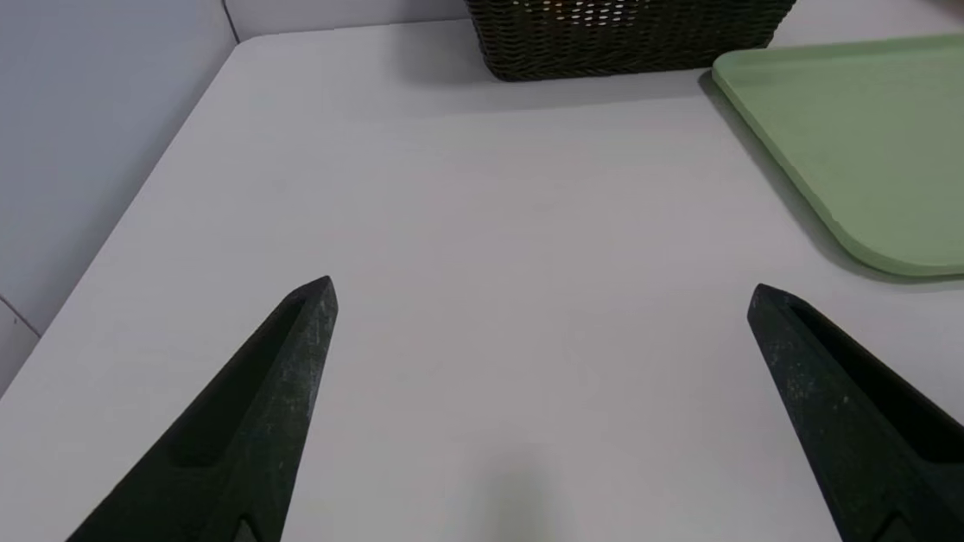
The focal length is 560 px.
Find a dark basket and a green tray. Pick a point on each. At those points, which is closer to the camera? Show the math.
Dark basket: at (548, 37), depth: about 42.4 cm
Green tray: at (901, 124), depth: about 37.1 cm
Comparison: 37.1 < 42.4
Closer to the camera: green tray
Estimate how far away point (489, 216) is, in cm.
33.3
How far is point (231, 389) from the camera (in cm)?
8.6
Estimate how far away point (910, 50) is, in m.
0.444
